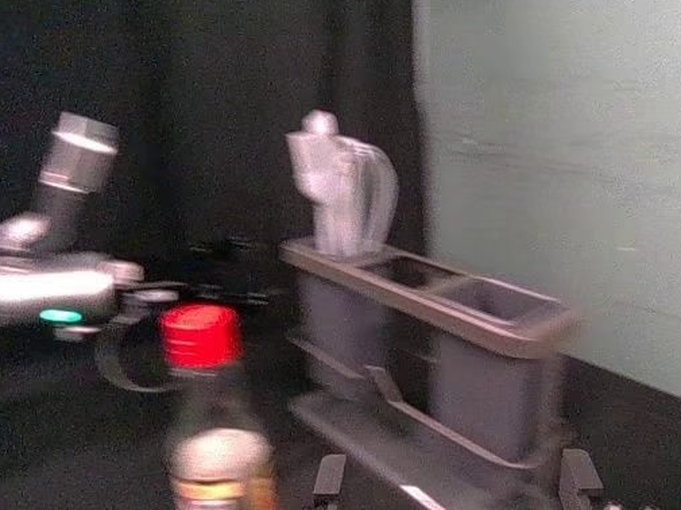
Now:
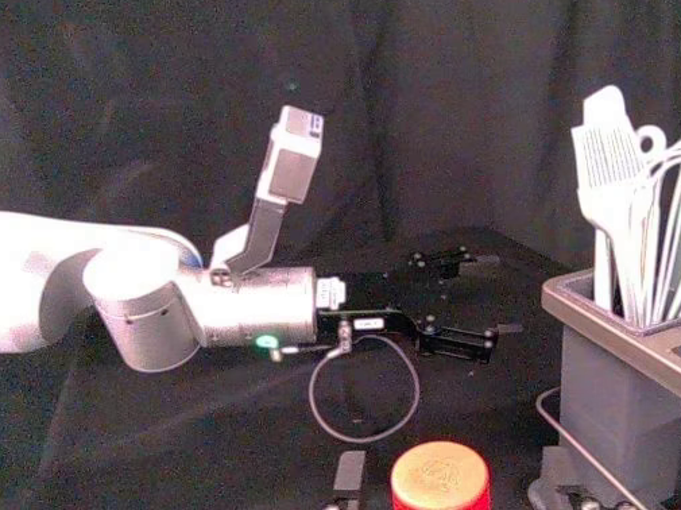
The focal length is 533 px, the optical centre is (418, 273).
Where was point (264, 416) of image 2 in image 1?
[60, 396]
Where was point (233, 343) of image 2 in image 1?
[29, 319]
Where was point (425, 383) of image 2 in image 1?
hidden
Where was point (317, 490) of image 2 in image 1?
[118, 436]
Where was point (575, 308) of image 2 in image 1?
[301, 253]
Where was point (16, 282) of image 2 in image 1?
out of view
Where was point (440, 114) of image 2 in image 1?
[221, 141]
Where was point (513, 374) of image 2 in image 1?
[287, 341]
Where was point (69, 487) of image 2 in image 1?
out of view
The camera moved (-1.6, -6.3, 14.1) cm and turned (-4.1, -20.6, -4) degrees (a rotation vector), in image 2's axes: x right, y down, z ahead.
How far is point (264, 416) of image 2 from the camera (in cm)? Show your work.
Match in image 1: (60, 396)
Lens distortion: small
Without the rotation = (60, 396) rotated by (4.1, 20.6, 4) degrees = (289, 326)
Disparity in y = 326 − 416 = -90 px
Pixels from centre = 326 − 273 = 53 px
Depth = (focal length × move down − pixels from centre × move ahead) ÷ disparity = (533 × (-6.3) − 53 × 14.1) ÷ (-90) = (-3357.9 − 747.3) ÷ (-90) = -4105.2 ÷ (-90) = 45.6 cm
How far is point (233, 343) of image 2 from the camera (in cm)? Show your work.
Match in image 1: (29, 319)
Lens distortion: small
Without the rotation = (29, 319) rotated by (4.1, 20.6, 4) degrees = (270, 259)
Disparity in y = 259 − 343 = -84 px
Pixels from centre = 259 − 273 = -14 px
Depth = (focal length × move down − pixels from centre × move ahead) ÷ disparity = (533 × (-6.3) − (-14) × 14.1) ÷ (-84) = (-3357.9 − (-197.4)) ÷ (-84) = -3160.5 ÷ (-84) = 37.6 cm
